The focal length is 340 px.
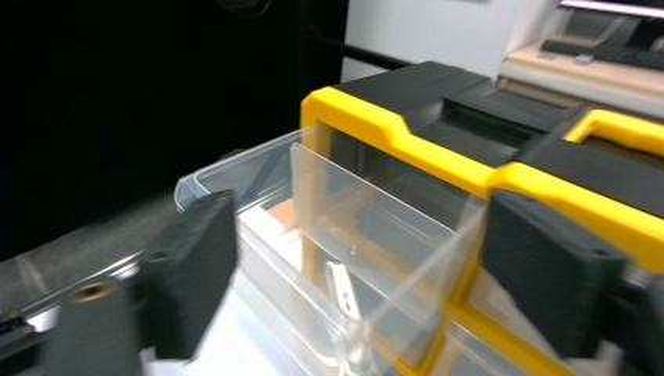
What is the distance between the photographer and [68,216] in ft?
4.237

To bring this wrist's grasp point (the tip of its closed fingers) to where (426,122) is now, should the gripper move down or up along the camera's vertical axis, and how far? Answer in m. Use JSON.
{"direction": "up", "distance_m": 0.046}

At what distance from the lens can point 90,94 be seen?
1.112 metres

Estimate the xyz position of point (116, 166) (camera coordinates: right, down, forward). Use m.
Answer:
(-0.839, -0.081, 1.322)

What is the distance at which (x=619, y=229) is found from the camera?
13.2cm

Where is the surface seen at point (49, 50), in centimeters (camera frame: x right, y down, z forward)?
(-81.8, -39.6, 98.0)

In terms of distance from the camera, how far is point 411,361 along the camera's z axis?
0.890 ft

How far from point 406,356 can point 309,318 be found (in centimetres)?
18.4

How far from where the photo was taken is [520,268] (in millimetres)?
83

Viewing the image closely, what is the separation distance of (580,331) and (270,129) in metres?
1.847

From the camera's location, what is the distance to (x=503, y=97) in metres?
0.257

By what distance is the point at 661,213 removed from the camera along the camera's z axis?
13.4 cm

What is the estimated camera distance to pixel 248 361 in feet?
1.272

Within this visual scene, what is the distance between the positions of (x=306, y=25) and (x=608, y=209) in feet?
4.723

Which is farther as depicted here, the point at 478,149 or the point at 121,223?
the point at 121,223

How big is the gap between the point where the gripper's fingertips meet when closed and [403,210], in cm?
6.6

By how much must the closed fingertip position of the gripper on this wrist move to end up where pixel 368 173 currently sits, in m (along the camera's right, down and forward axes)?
(0.019, -0.017, 0.138)

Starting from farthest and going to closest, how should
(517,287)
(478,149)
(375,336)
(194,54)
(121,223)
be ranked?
1. (121,223)
2. (194,54)
3. (478,149)
4. (375,336)
5. (517,287)

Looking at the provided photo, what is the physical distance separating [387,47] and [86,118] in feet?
3.797

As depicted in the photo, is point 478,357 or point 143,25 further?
point 143,25

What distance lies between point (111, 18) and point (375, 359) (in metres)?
1.293

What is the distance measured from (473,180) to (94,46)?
1.277 m

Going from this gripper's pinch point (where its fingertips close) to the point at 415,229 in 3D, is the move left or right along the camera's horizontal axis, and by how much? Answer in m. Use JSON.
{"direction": "right", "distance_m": 0.034}

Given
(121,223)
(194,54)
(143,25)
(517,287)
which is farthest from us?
(121,223)

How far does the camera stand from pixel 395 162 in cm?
23.0

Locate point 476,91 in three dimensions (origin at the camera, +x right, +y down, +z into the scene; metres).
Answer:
(0.108, -0.071, 0.252)

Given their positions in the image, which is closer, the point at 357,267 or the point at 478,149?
the point at 478,149
